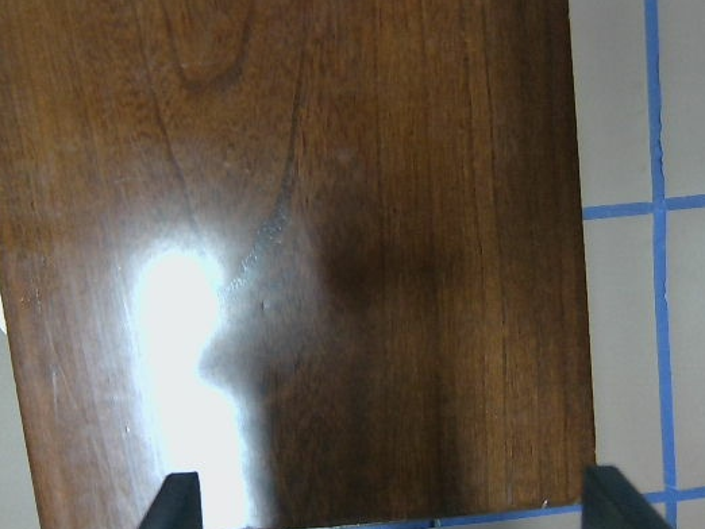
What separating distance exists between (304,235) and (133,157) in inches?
3.11

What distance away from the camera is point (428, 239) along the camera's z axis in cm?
26.8

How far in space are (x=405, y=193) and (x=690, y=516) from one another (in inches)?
17.52

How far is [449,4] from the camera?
25.5 cm

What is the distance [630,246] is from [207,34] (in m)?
0.381

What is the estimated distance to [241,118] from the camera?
25.9 cm

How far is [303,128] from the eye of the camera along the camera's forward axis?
0.260 m

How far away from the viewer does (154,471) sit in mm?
278

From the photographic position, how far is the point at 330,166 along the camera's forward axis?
26.2 cm

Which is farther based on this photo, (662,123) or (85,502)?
(662,123)

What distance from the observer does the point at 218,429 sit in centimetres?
27.6

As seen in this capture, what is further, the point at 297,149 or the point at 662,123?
the point at 662,123

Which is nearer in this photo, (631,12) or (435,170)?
(435,170)

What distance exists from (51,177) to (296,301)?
0.115m

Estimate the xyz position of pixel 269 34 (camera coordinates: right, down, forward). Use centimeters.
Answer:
(-3.4, -9.5, 25.5)

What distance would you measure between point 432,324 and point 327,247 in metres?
0.057

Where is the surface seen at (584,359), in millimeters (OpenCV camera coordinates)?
(103, 42, 280)

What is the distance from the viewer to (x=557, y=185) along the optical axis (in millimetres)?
268

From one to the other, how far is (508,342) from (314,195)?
106mm

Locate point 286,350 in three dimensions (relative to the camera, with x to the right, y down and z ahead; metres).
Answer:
(-0.029, 0.037, 0.273)

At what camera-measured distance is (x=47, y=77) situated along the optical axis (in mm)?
254
